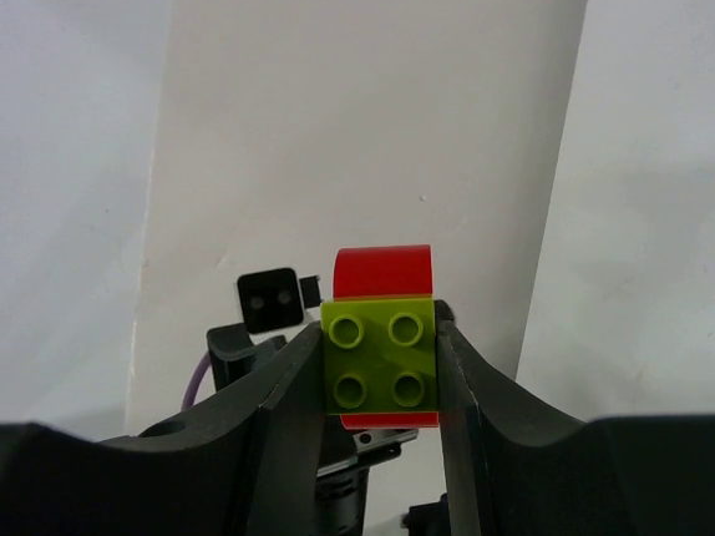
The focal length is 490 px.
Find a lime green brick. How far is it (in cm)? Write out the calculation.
Pixel: (380, 360)
Edges: (377, 300), (381, 411)
Span in the image = sqrt((381 - 377)**2 + (411 - 300)**2) = 111 px
Actual span ~ 3.0 cm
Depth = focal length * actual span / span in the image = 490 * 3.0 / 111 = 13.2 cm
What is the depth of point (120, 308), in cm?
72.1
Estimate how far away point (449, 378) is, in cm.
10.3
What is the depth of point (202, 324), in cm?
71.3
